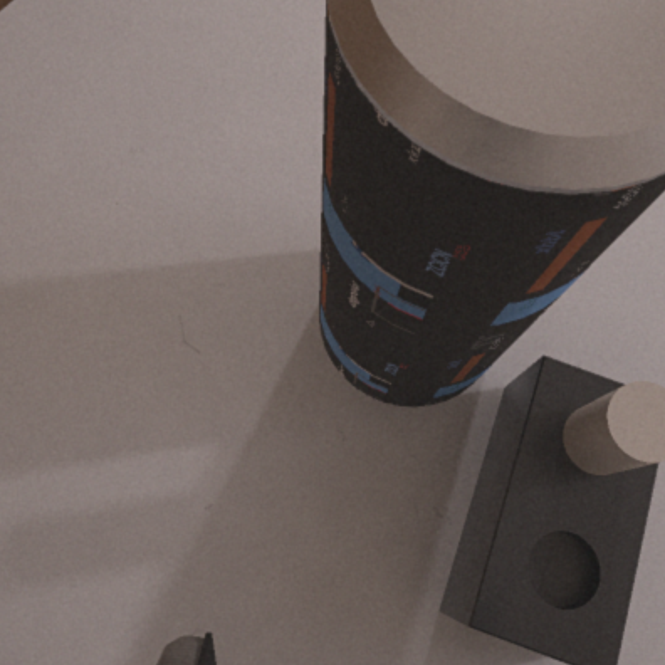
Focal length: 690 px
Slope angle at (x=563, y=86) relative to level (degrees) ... 0
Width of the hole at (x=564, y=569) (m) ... 0.016
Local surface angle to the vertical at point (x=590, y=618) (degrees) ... 90
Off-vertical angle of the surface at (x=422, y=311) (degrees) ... 0
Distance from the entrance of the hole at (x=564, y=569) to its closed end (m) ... 0.006
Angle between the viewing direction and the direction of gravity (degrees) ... 17
